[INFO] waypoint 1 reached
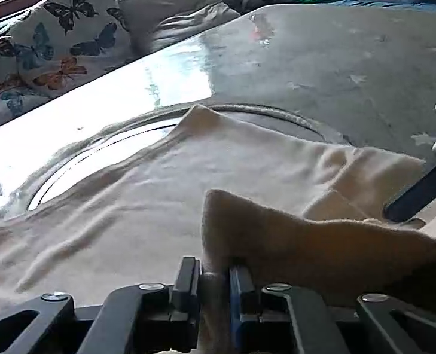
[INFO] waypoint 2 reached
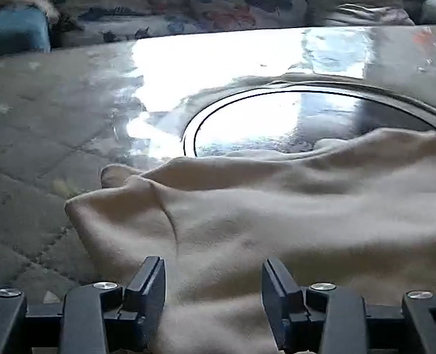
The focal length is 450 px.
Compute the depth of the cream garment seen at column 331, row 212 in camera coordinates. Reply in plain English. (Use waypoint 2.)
Maybe 8.5 inches.
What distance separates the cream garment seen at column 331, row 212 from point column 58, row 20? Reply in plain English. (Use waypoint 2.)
About 63.2 inches apart.
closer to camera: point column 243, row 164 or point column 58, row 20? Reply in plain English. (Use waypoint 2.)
That would be point column 243, row 164.
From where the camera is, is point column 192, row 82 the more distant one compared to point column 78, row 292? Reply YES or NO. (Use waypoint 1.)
YES
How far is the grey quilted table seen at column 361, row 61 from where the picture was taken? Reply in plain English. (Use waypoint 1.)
I'd estimate 20.4 inches.
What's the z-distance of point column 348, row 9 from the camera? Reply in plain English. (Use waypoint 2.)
75.6 inches from the camera.
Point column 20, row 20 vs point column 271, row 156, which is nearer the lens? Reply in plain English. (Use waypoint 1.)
That's point column 271, row 156.
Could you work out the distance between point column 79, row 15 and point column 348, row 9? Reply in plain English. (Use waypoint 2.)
The distance is about 47.7 inches.
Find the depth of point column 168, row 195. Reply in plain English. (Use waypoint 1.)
It's roughly 13.4 inches from the lens.
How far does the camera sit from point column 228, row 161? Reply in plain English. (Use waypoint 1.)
14.5 inches from the camera.
